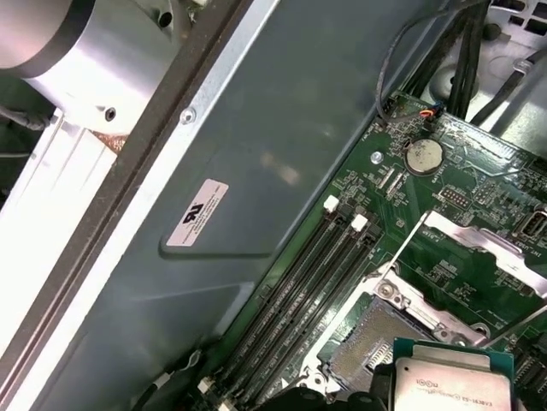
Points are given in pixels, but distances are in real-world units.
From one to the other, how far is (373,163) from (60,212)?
0.788 feet

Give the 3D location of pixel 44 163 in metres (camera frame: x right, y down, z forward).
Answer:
(-0.183, -0.039, 0.271)

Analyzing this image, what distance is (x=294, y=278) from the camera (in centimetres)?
21.8

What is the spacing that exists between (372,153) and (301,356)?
5.31 inches

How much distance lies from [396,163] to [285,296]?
10.8 cm

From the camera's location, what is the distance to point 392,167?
0.20m

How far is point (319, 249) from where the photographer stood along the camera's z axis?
8.45 inches

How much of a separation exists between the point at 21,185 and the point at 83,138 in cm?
6.7

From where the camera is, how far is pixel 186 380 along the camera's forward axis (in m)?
0.23

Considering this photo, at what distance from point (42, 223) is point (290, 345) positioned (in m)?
0.22

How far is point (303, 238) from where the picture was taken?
0.22 metres

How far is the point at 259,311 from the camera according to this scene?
22.4 centimetres

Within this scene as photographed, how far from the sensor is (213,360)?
23.0 cm

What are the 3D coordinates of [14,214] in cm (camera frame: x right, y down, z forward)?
(-21.1, 0.2, 27.4)

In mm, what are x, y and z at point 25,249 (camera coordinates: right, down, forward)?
(-200, 30, 271)

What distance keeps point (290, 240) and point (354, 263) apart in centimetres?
4.3

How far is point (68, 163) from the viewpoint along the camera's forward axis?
267 millimetres

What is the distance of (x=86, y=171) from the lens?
26.4 cm
